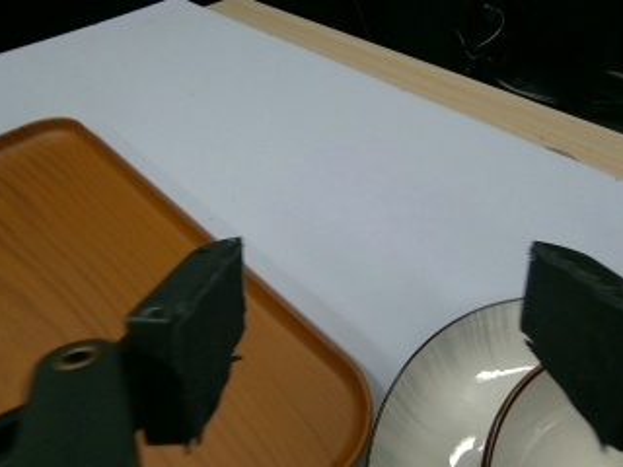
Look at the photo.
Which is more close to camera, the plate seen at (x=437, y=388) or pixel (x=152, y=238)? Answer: Depth-wise, of the plate seen at (x=437, y=388) and pixel (x=152, y=238), the nearer is the plate seen at (x=437, y=388).
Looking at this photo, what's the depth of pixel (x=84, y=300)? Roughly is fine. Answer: The camera sees pixel (x=84, y=300) at a depth of 258 mm.
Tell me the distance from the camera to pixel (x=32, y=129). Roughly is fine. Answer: The distance between the camera and pixel (x=32, y=129) comes out to 378 mm.
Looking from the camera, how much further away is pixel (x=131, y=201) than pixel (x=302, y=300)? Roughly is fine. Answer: Taking pixel (x=302, y=300) as the reference, pixel (x=131, y=201) is farther away by 69 mm.
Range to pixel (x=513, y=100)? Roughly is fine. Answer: The distance between the camera and pixel (x=513, y=100) comes out to 413 mm.
